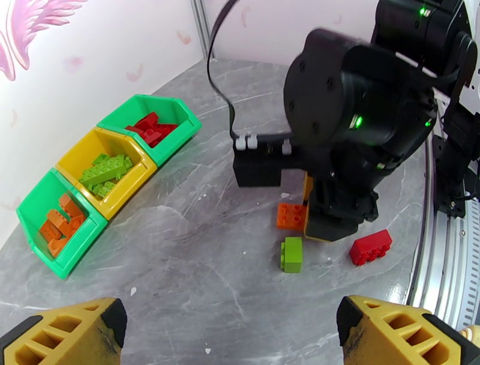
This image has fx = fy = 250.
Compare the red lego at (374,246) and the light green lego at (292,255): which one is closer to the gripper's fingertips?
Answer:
The light green lego
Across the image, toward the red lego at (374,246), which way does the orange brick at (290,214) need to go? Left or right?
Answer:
Right
